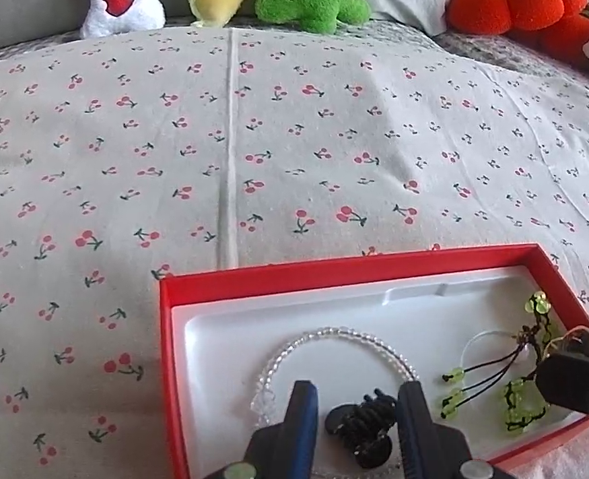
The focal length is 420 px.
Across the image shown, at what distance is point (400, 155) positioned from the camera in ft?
0.996

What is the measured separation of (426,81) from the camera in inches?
14.75

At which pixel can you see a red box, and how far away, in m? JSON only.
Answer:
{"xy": [174, 378], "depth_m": 0.125}

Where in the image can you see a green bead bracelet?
[520, 406]

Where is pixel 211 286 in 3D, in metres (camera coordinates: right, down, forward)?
(-0.031, 0.017, 0.151)

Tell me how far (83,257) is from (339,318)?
14.8 centimetres

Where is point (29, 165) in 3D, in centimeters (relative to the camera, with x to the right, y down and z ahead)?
(-20.8, -6.3, 27.2)

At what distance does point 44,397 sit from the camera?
0.504ft

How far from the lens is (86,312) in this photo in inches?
7.51

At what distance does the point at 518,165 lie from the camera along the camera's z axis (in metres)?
0.341

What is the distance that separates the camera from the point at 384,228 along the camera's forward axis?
244mm

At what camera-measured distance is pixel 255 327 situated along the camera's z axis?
0.511 feet

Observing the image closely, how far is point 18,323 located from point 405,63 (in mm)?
392

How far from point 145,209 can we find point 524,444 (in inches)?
9.18

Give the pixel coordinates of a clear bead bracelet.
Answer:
(332, 339)

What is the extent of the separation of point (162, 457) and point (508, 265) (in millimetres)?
183

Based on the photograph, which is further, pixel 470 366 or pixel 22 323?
pixel 22 323

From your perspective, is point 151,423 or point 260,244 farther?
point 260,244

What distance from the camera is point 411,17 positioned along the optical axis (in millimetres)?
661

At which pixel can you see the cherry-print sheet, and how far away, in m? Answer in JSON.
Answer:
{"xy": [305, 136], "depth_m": 0.314}

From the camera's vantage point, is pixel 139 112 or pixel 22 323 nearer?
pixel 22 323
